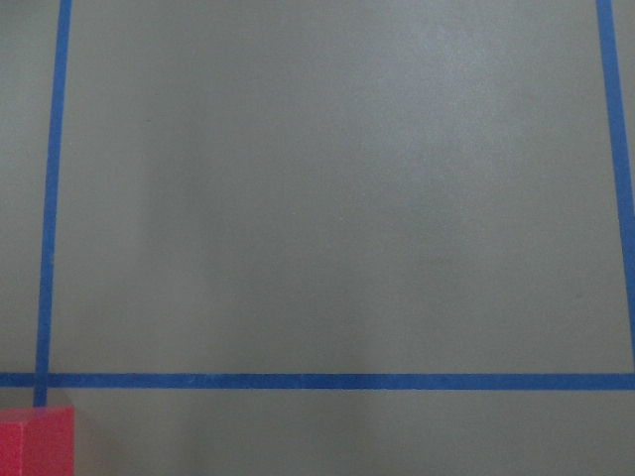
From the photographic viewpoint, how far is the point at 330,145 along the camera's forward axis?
32.2cm

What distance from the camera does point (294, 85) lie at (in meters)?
0.332

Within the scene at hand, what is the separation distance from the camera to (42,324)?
326 mm

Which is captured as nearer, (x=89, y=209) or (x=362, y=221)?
(x=362, y=221)

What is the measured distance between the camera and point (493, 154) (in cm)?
30.9

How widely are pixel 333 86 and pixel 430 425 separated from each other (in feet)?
0.781

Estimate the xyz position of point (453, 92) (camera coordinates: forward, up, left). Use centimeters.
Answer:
(31.8, 10.0, -9.5)

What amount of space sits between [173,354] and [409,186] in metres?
0.198

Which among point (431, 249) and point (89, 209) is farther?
point (89, 209)

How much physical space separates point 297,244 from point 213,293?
6.7 centimetres

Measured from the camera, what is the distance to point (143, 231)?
0.328 meters

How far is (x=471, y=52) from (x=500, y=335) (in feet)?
0.641

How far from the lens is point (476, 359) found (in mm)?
292

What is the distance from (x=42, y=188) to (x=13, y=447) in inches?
7.01

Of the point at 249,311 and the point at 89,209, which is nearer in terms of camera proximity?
the point at 249,311

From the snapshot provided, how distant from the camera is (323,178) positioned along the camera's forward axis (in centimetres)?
31.9

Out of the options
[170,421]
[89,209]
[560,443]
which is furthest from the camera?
[89,209]

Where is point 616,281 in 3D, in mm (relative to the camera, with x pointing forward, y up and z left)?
(289, -28, -190)

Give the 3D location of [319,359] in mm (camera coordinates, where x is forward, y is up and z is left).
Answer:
(302, -81, -2)

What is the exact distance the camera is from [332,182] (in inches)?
12.53

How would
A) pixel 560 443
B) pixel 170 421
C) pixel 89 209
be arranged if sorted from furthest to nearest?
pixel 89 209 > pixel 170 421 > pixel 560 443

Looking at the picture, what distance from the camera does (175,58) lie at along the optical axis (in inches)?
13.58

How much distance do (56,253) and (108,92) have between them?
4.97 inches
